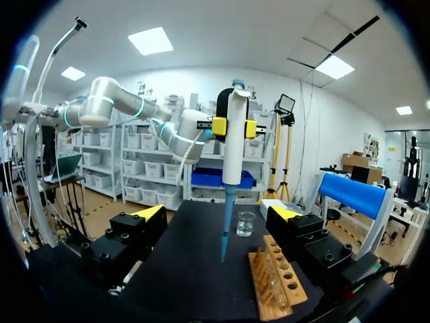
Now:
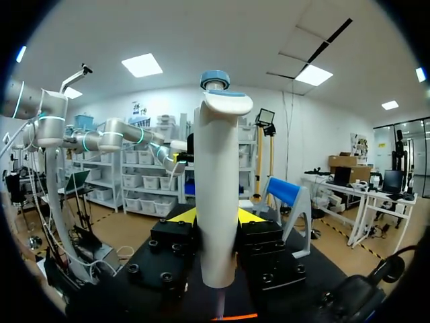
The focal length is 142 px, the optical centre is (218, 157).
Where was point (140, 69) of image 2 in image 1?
[147, 45]
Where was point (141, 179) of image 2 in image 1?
[143, 165]
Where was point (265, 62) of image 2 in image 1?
[286, 47]
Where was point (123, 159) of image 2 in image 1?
[124, 142]
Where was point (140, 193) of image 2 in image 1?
[141, 181]
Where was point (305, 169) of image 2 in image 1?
[320, 166]
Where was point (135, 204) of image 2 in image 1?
[135, 194]
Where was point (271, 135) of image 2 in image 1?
[289, 125]
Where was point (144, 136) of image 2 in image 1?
[144, 107]
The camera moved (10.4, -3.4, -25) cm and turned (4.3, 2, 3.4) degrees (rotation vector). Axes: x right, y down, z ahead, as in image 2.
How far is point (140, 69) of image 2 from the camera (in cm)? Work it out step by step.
Match in image 1: (147, 45)
Lens distortion: too large to triangulate
Depth ~ 184.6 cm
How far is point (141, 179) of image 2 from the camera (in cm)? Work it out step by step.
Match in image 1: (143, 165)
Lens distortion: too large to triangulate
Depth ~ 237.3 cm
